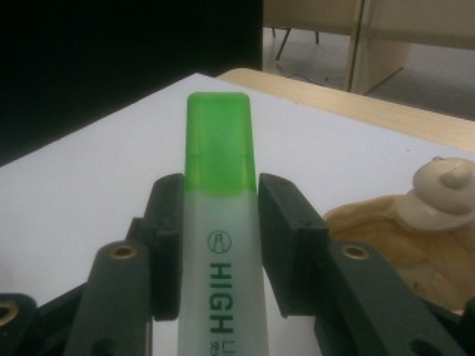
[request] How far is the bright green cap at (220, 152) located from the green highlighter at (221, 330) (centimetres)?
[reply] roughly 4.5 centimetres
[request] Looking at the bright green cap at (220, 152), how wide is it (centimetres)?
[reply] roughly 1.8 centimetres
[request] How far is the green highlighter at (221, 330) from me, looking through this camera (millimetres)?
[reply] roughly 72 millimetres
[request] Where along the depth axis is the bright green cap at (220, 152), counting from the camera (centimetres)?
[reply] roughly 9.0 centimetres
